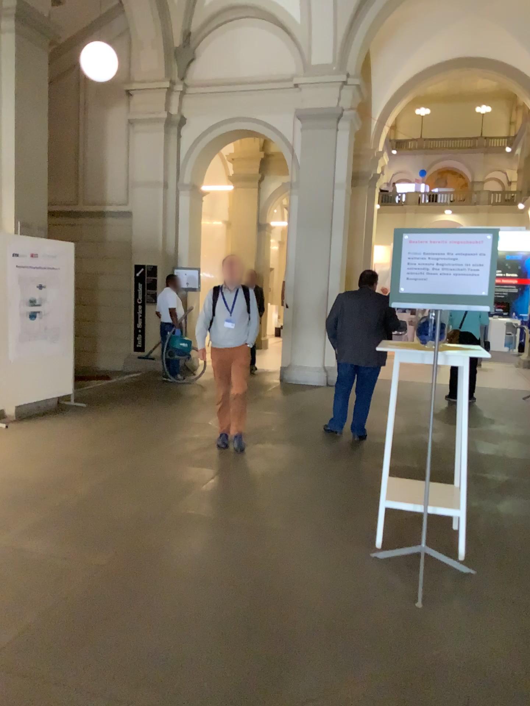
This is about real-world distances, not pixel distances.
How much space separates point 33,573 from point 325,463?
8.62 feet

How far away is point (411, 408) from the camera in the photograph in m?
3.41

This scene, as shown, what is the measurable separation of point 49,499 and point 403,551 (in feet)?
7.58

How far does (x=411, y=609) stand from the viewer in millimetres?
2748

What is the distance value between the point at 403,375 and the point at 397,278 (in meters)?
0.56

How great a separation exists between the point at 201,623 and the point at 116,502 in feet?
5.10

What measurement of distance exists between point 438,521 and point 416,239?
186 centimetres

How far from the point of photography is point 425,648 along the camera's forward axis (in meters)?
2.46

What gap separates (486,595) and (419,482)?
0.89 m

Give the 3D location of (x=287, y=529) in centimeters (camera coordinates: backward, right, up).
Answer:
(-360, 13, -110)

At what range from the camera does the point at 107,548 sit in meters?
3.22

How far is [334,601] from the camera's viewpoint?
2.79m

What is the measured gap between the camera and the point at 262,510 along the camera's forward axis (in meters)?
3.89

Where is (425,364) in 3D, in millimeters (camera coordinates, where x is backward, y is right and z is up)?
(-3125, 850, -70)

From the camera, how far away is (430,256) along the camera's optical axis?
293 cm

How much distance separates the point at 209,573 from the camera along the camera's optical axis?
300cm

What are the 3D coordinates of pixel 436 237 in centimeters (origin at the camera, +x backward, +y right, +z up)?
(-290, 84, 57)

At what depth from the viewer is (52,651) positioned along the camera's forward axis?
2.33 meters
